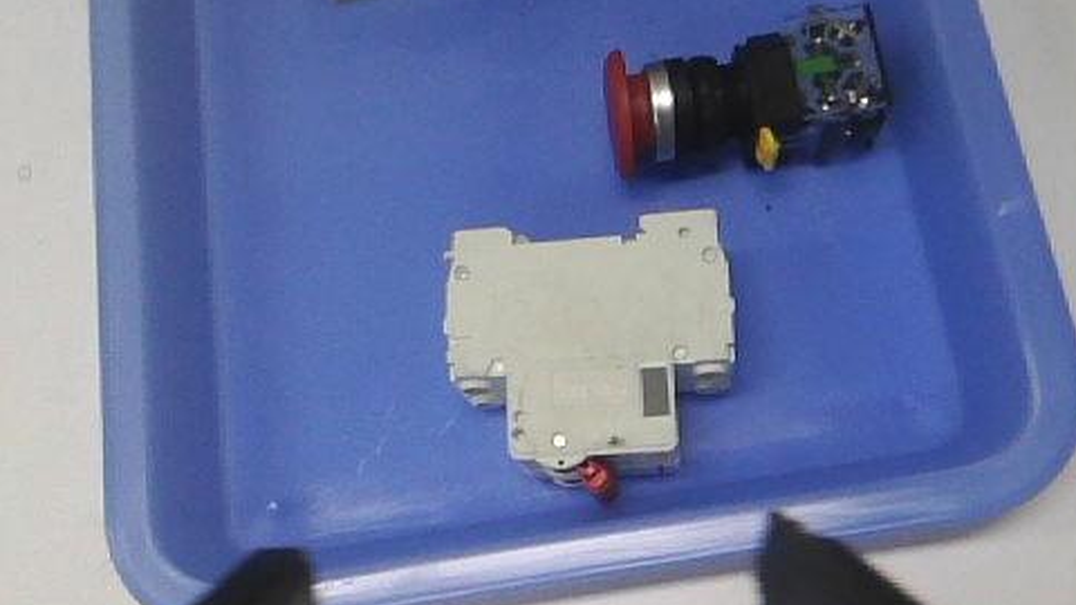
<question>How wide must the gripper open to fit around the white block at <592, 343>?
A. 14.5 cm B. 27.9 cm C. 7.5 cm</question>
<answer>C. 7.5 cm</answer>
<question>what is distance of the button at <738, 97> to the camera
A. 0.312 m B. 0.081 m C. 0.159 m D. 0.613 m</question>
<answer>A. 0.312 m</answer>
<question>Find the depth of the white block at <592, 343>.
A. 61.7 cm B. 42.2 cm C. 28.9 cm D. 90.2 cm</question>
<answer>C. 28.9 cm</answer>
